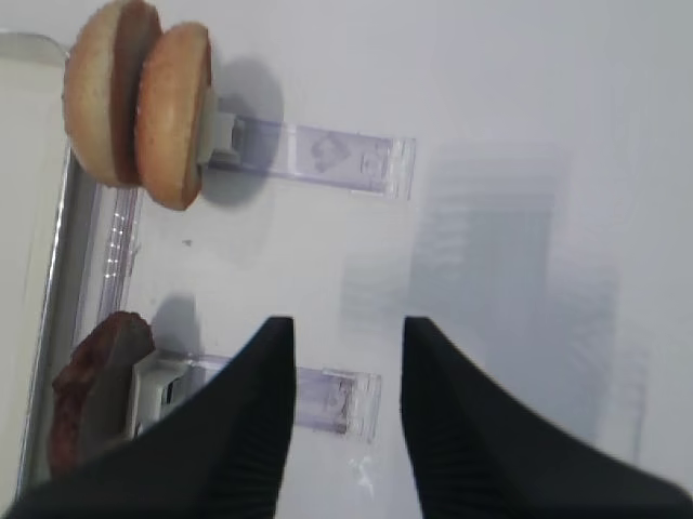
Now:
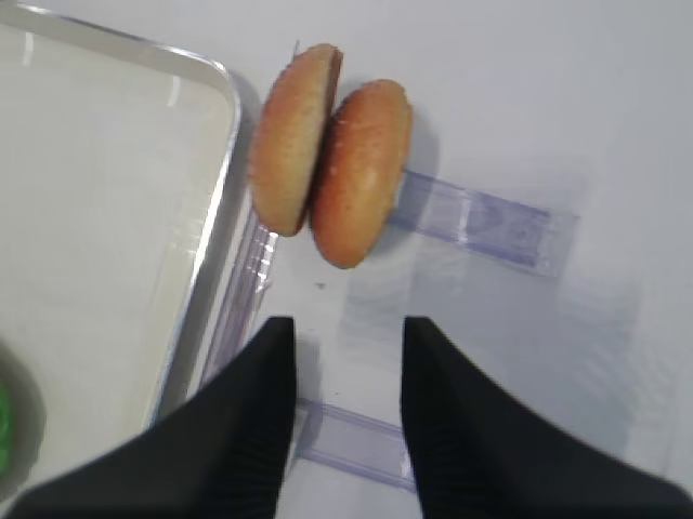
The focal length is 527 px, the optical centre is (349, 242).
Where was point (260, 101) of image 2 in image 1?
hidden
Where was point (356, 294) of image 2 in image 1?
[222, 244]
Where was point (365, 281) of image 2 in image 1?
[229, 230]
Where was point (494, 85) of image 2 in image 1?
[320, 30]
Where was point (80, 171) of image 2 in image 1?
out of view
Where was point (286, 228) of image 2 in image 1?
[106, 174]
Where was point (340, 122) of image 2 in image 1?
[143, 65]
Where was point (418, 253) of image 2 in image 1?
[275, 196]
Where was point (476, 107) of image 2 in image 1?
[308, 52]
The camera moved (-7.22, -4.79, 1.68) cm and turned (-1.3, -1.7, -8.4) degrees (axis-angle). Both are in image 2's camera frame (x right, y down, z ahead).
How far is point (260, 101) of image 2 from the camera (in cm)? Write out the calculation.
In image 1: hidden, so can't triangulate
Estimated depth ~ 31.4 cm
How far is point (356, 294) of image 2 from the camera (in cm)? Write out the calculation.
In image 1: (222, 244)
Lens distortion: small
Without the rotation = (222, 244) rotated by (1.3, 1.7, 8.4) degrees = (240, 215)
Parallax in x = 240 - 356 = -116 px
Pixels from centre = 240 - 349 = -109 px
Depth = (focal length * move right - pixels from centre * move ahead) / parallax = (527 * (-7.22) - (-109) * 1.68) / (-116) = (-3804.94 - (-183.12)) / (-116) = -3621.82 / (-116) = 31.2 cm
